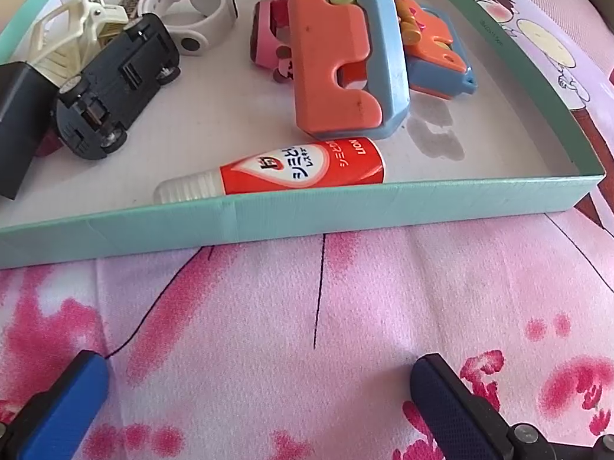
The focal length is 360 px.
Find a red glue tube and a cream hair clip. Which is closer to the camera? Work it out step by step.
Red glue tube: at (284, 175), depth ≈ 10.9 cm
Cream hair clip: at (67, 30), depth ≈ 13.3 cm
Comparison: 10.9 < 13.3
Answer: red glue tube
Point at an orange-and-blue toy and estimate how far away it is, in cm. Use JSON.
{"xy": [339, 63], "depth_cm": 11.5}
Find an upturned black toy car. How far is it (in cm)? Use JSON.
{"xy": [117, 86], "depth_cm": 12.9}
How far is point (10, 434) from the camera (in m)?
0.062
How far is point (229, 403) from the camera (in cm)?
9.9
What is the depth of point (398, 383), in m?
0.101
